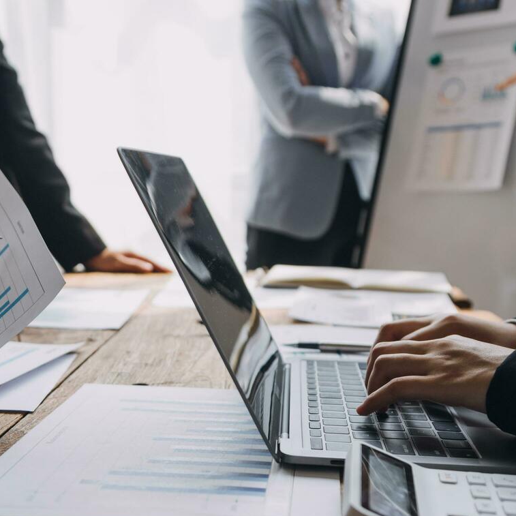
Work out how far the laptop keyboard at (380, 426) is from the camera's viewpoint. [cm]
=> 61.8
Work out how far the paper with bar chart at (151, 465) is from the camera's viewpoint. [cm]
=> 56.1
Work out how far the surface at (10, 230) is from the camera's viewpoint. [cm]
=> 68.0
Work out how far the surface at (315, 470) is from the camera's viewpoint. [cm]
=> 56.0
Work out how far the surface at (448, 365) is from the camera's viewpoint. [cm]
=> 62.2
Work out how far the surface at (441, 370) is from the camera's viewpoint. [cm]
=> 62.0
